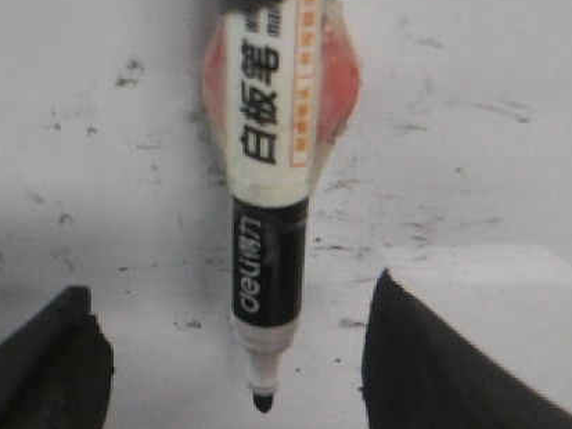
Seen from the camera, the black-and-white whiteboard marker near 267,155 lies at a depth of 116 millimeters.
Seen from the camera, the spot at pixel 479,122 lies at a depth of 142 millimeters.
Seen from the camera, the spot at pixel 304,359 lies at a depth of 179 millimeters.
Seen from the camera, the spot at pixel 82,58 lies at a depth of 132 millimeters.
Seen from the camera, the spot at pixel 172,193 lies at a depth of 150 millimeters.
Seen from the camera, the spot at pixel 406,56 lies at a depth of 133 millimeters.
